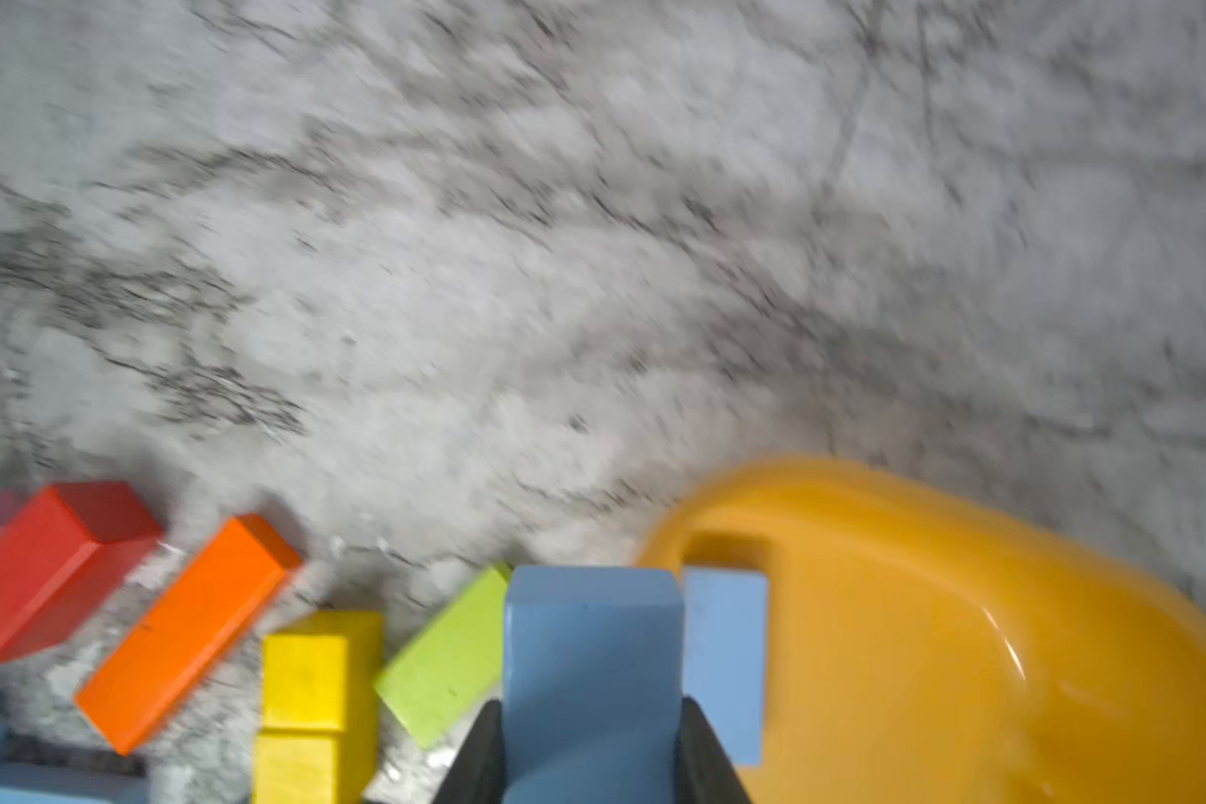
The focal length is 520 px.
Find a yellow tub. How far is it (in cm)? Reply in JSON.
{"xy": [1071, 711], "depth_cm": 17.1}
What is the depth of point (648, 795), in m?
0.082
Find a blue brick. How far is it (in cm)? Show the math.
Location: (591, 630)
Opposite edges: (502, 740), (676, 742)
Size in pixels = sqrt((676 - 502)**2 + (742 - 740)**2) = 174 px
Actual size ~ 2.8 cm
Distance = focal length * actual size / size in pixels = 520 * 2.8 / 174 = 8.4 cm
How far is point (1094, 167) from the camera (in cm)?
20.5
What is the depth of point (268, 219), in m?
0.220
